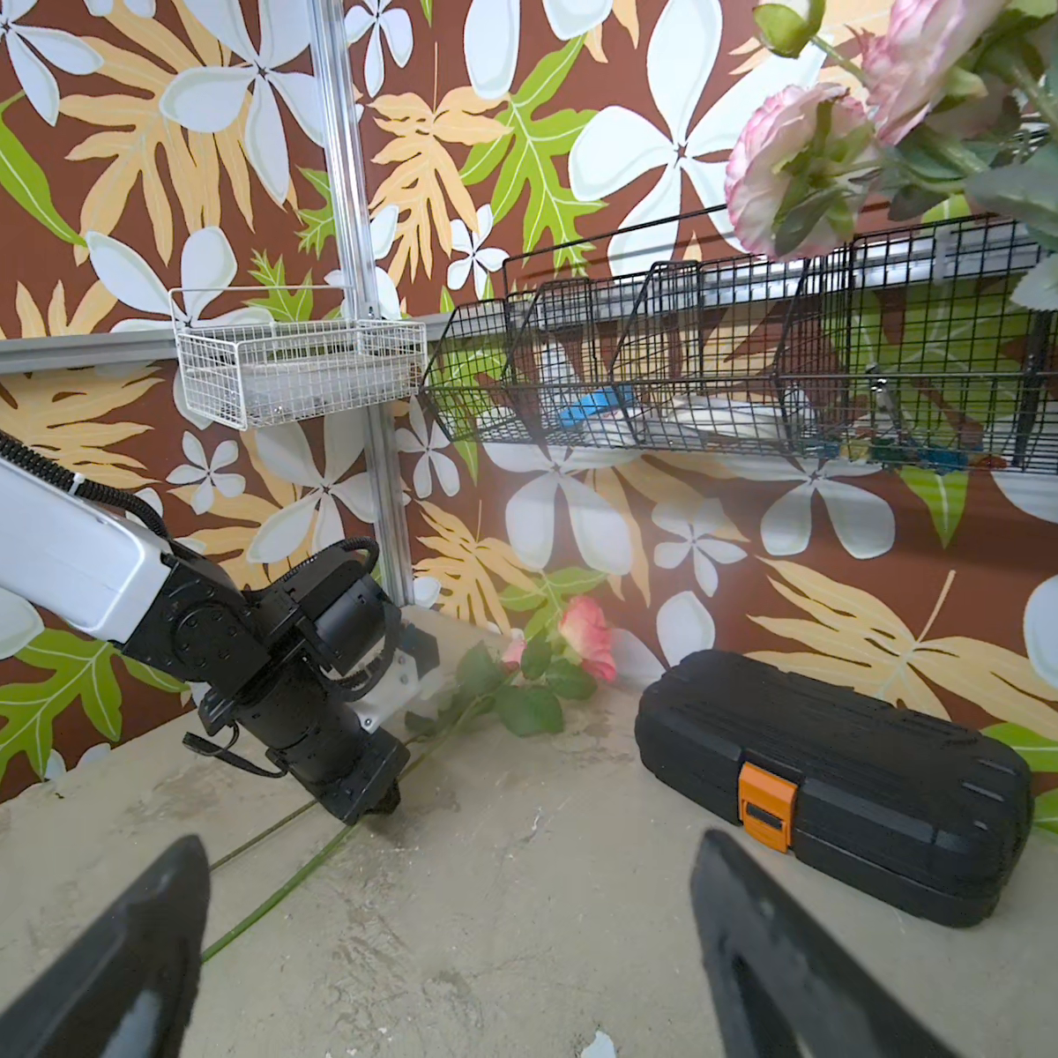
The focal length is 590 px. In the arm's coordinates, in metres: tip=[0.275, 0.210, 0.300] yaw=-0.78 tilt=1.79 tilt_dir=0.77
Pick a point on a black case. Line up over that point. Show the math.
Black case: at (911, 813)
Spot straight below the gripper: below the picture
Error right in the picture ≈ 0.271 m
Error up in the picture ≈ 0.245 m
Picture right, in the arm's axes = (cos(yaw), sin(yaw)) = (cos(-0.78), sin(-0.78)) = (0.711, -0.703)
Picture up, in the arm's axes = (-sin(yaw), cos(yaw)) = (0.703, 0.711)
Move = error right * picture right + error up * picture up = 0.271 * (0.711, -0.703) + 0.245 * (0.703, 0.711) = (0.365, -0.016) m
New position = tip + move = (0.275, 0.210) + (0.365, -0.016) = (0.640, 0.194) m
Length of the move = sqrt(0.365^2 + (-0.016)^2) = 0.365 m
Lined up before moving (within 0.02 m)? 0.365 >= 0.02, so no
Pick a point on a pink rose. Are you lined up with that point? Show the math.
Pink rose: at (911, 60)
Spot straight below the gripper: below the picture
Error right in the picture ≈ 0.176 m
Error up in the picture ≈ 0.158 m
Picture right, in the arm's axes = (cos(yaw), sin(yaw)) = (cos(-0.78), sin(-0.78)) = (0.711, -0.703)
Picture up, in the arm's axes = (-sin(yaw), cos(yaw)) = (0.703, 0.711)
Move = error right * picture right + error up * picture up = 0.176 * (0.711, -0.703) + 0.158 * (0.703, 0.711) = (0.236, -0.011) m
New position = tip + move = (0.275, 0.210) + (0.236, -0.011) = (0.511, 0.199) m
Length of the move = sqrt(0.236^2 + (-0.011)^2) = 0.236 m
Lined up (within 0.02 m)? 0.236 >= 0.02, so no
